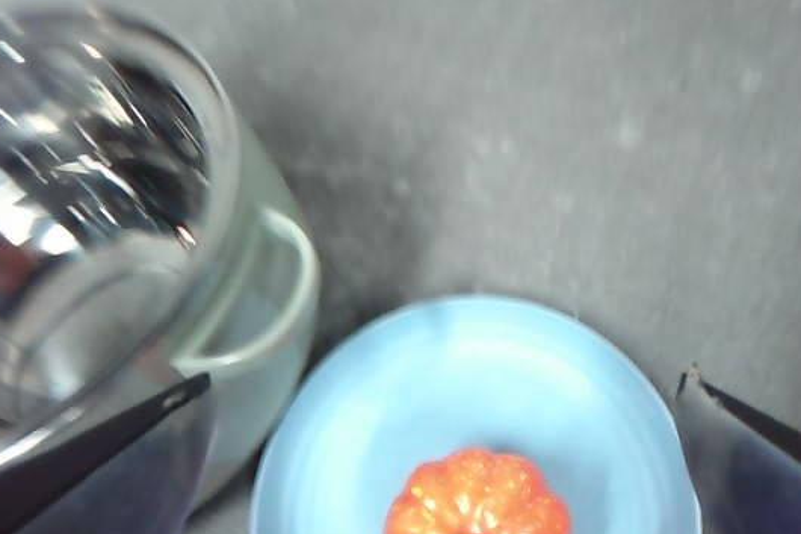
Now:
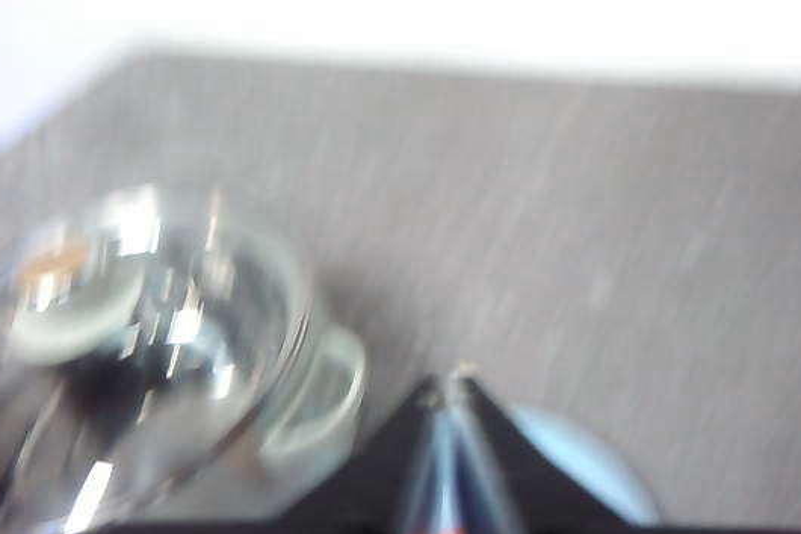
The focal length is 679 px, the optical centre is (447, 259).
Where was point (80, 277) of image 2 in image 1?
out of view
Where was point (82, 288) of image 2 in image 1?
out of view
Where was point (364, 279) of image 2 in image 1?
[323, 113]
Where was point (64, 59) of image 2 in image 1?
out of view
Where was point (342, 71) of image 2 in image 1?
out of view
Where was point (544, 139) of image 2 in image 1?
out of view
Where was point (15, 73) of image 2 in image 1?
out of view
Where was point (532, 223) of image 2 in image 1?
[542, 35]
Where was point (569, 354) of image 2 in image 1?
[586, 219]
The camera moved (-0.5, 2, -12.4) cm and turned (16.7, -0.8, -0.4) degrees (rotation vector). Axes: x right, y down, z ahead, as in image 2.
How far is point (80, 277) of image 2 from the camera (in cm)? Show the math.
Same point in image 1: out of view, so can't triangulate
Depth ≈ 34.7 cm
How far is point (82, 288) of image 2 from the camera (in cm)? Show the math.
Same point in image 1: out of view, so can't triangulate
Depth ≈ 34.8 cm
